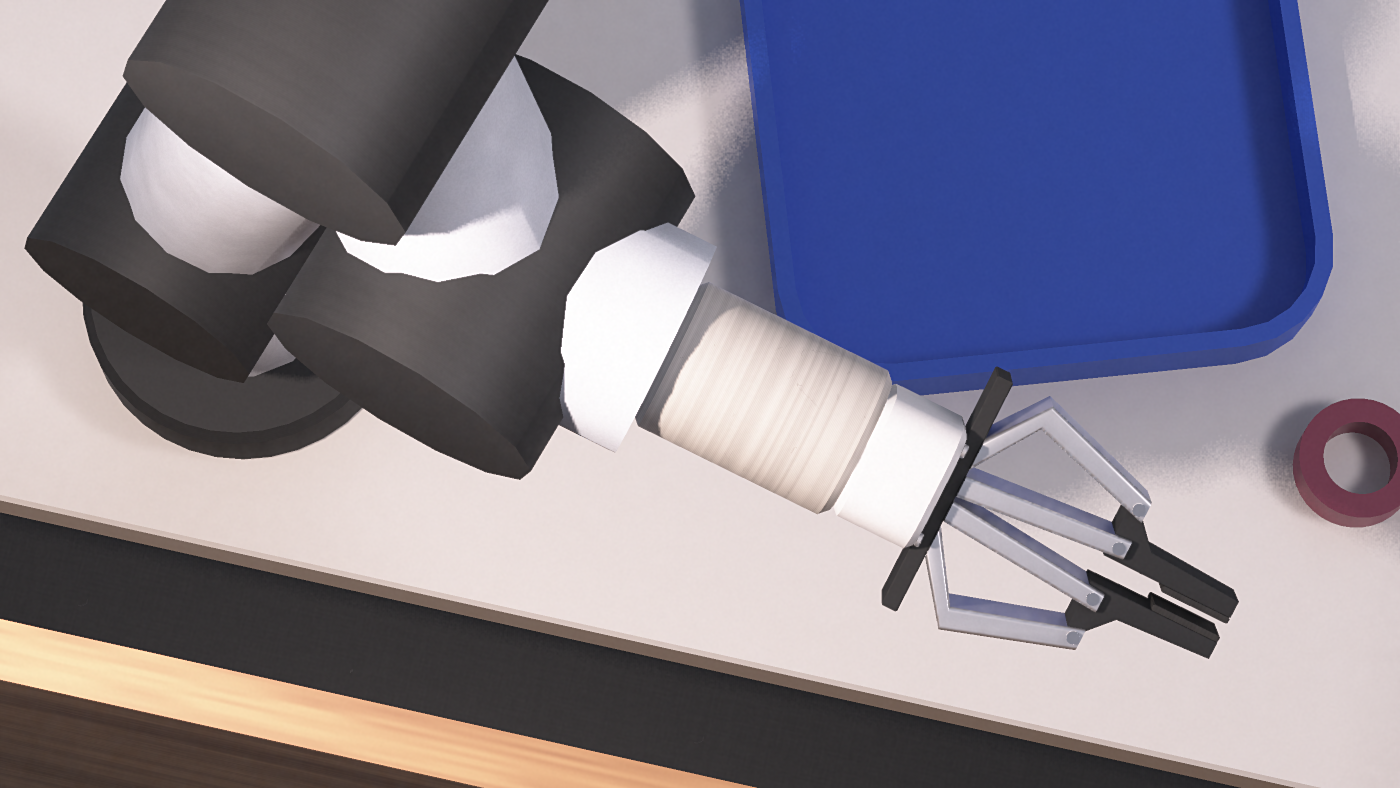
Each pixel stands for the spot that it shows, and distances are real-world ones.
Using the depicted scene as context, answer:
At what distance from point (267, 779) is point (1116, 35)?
591 mm

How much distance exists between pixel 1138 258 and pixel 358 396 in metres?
0.500

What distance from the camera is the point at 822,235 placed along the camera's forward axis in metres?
1.868

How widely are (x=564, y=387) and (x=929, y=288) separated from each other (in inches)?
17.98

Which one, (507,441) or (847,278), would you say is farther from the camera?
(847,278)

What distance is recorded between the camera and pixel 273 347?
70.34 inches

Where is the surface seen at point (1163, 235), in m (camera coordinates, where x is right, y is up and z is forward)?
(0.203, 0.070, 1.871)

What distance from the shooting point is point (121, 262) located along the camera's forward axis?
64.37 inches

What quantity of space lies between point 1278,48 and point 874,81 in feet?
0.588

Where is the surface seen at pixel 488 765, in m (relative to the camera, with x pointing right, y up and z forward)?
(-0.071, -0.124, 1.423)

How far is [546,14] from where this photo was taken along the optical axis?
1.896m

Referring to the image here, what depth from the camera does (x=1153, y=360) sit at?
6.031ft

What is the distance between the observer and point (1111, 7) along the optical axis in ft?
6.225

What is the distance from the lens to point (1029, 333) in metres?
1.858

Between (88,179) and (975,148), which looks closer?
(88,179)

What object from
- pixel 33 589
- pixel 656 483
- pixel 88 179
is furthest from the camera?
pixel 33 589

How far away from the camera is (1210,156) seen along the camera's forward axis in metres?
1.880

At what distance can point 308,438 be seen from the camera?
72.03 inches

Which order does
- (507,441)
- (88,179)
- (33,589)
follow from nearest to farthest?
(507,441)
(88,179)
(33,589)

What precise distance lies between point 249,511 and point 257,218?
340 millimetres

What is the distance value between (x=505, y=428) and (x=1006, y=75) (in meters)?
0.537

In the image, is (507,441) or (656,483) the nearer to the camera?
(507,441)

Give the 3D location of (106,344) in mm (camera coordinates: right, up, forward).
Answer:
(-253, 21, 1817)
